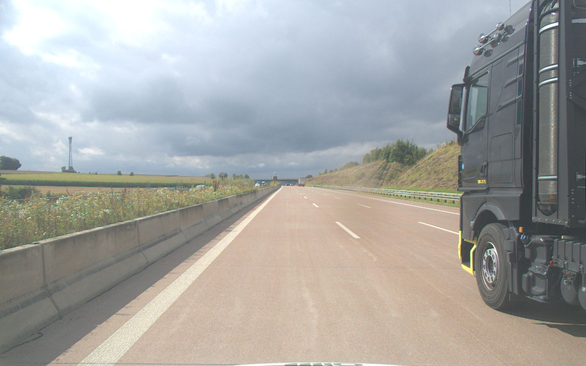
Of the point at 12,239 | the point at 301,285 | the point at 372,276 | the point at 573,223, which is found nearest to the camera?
the point at 573,223

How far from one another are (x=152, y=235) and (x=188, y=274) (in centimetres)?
194

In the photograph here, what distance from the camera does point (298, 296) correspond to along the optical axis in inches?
268

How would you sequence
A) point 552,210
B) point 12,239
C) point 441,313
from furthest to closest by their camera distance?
1. point 441,313
2. point 12,239
3. point 552,210

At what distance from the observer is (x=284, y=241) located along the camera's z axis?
12928 mm

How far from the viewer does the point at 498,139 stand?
6.14 metres

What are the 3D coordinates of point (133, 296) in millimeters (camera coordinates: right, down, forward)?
(-2202, 1496, 6615)

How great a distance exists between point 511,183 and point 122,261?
19.2 feet

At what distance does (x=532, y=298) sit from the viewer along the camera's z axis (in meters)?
5.31

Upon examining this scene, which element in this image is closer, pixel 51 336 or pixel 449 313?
pixel 51 336

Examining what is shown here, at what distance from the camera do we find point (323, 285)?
7.46 m

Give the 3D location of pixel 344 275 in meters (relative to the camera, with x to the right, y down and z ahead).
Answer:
(0.78, 1.54, 8.30)

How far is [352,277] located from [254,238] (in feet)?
19.4

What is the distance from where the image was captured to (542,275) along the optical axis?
510 centimetres

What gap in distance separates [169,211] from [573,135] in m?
9.13

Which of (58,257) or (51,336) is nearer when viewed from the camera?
(51,336)

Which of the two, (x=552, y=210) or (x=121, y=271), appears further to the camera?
(x=121, y=271)

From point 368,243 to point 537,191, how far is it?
7766mm

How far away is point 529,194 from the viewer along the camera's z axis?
215 inches

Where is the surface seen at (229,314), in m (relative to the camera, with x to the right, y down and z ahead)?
(-0.80, 1.49, 5.76)

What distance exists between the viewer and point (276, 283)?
24.8 ft

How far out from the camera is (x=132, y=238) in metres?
8.64

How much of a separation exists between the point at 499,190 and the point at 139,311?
4.58m
